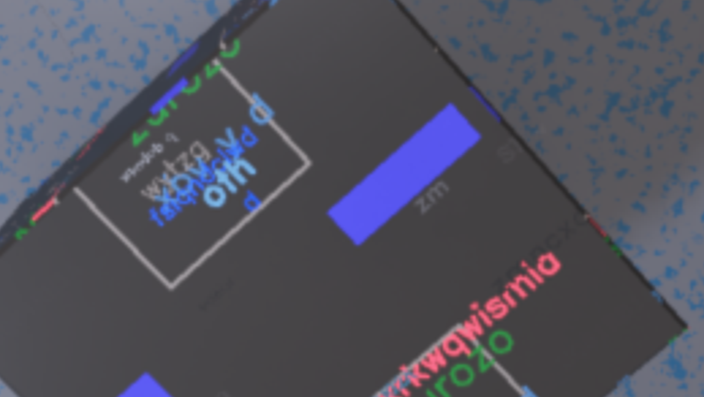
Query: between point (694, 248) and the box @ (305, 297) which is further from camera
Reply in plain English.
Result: Point (694, 248), by depth.
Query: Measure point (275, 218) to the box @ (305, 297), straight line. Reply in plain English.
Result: Looks like 0.012 m.
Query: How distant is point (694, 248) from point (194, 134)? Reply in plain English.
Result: Best guess: 0.120 m.
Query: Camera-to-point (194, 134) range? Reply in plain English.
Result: It's 0.156 m away.
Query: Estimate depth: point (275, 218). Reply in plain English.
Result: The depth is 0.159 m.
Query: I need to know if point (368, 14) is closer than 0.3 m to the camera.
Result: Yes.
